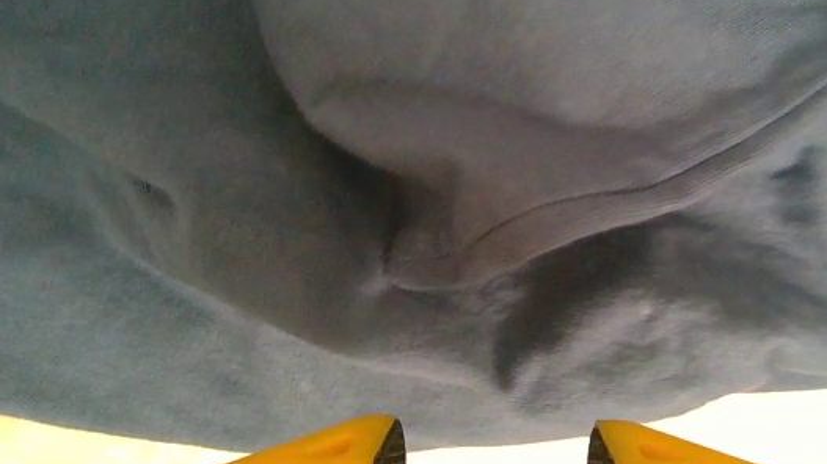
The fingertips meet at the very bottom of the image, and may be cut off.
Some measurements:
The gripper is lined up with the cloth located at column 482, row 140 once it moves three millimetres left and twenty-nine millimetres up.
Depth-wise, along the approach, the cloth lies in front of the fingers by fifty-nine millimetres.
